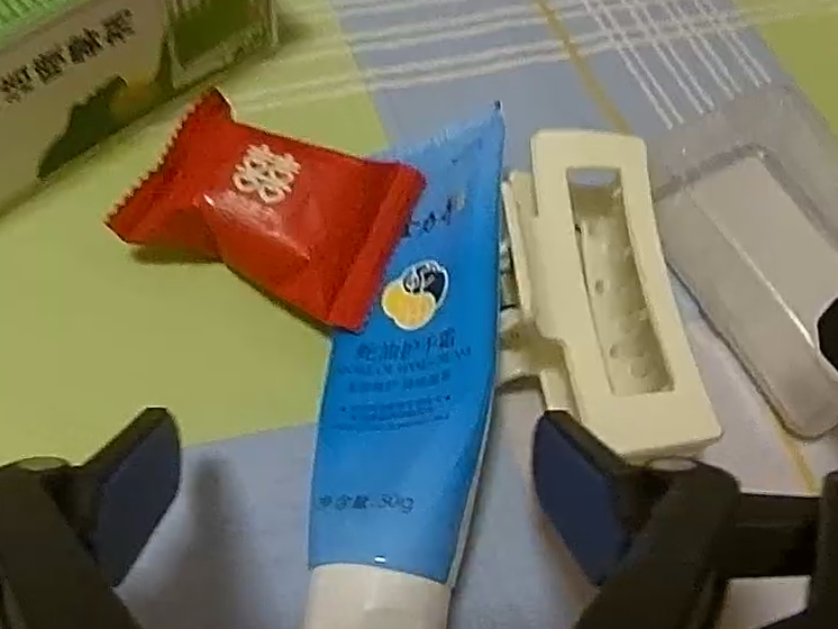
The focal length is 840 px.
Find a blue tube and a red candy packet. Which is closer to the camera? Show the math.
Blue tube: pixel (406, 395), depth ≈ 17.5 cm
Red candy packet: pixel (271, 216), depth ≈ 19.6 cm
Comparison: 17.5 < 19.6
Closer to the camera: blue tube
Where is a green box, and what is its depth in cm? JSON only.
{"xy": [80, 47], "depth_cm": 20.5}
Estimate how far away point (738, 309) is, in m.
0.210
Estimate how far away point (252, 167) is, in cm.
20.2
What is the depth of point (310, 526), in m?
0.162
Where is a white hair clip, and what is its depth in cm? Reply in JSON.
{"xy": [608, 283], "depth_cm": 18.6}
